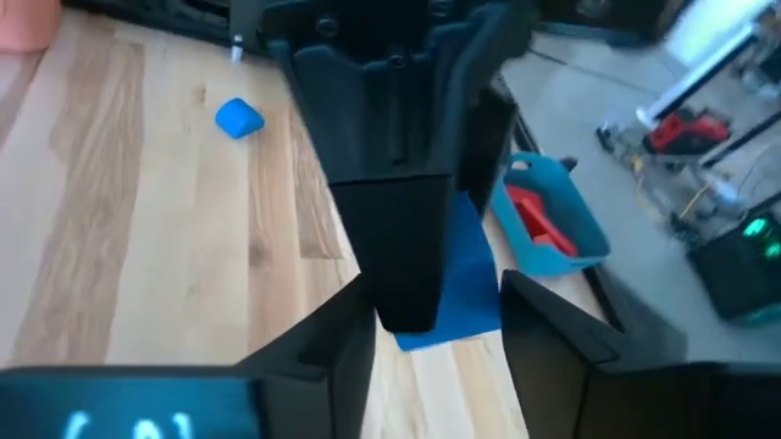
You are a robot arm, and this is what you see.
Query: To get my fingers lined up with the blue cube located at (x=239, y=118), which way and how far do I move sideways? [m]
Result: 0.165 m left
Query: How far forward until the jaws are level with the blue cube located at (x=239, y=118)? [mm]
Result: about 310 mm
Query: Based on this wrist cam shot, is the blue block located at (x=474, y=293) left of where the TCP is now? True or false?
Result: false
